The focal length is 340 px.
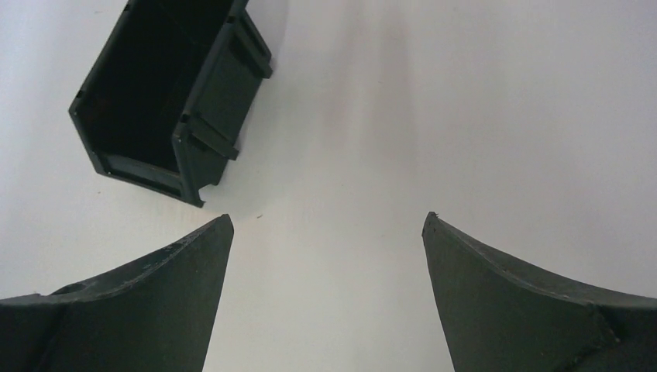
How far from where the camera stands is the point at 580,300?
6.2cm

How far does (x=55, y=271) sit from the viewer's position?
1.049 feet

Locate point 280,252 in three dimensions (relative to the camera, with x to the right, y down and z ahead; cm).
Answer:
(-4.2, 5.4, 27.7)

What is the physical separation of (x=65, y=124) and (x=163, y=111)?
133mm

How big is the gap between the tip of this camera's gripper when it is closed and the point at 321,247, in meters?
0.126

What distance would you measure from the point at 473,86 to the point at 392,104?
0.070m

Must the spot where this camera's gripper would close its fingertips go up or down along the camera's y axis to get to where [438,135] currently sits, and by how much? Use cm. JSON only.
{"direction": "up", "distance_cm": 6.0}

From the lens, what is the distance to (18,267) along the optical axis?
0.329 m

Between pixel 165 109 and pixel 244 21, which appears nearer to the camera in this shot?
pixel 244 21

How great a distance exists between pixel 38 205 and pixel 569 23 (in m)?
0.544

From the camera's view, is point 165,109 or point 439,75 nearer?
point 439,75

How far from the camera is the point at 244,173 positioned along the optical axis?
305 mm

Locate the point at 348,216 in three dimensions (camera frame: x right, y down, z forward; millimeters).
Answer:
(14, 24, 274)

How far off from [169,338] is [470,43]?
1.047ft

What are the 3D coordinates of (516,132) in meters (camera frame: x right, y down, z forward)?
(0.149, -0.043, 0.267)

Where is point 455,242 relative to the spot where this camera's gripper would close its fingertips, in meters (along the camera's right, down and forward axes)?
(0.044, 0.002, -0.037)

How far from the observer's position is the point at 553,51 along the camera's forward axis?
0.924 feet

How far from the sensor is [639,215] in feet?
0.764

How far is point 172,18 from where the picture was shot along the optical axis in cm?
31.7

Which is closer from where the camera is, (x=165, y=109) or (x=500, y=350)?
(x=500, y=350)

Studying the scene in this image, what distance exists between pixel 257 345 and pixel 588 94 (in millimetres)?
329

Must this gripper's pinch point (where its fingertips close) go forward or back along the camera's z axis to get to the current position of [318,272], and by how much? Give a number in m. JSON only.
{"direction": "forward", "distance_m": 0.116}

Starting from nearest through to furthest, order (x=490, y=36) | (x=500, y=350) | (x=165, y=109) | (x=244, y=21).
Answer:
1. (x=500, y=350)
2. (x=244, y=21)
3. (x=490, y=36)
4. (x=165, y=109)

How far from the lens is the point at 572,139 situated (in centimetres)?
25.7

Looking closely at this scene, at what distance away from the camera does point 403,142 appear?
283 millimetres

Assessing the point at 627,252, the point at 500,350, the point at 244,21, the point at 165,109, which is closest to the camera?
the point at 500,350

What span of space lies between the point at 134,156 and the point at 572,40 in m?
0.408
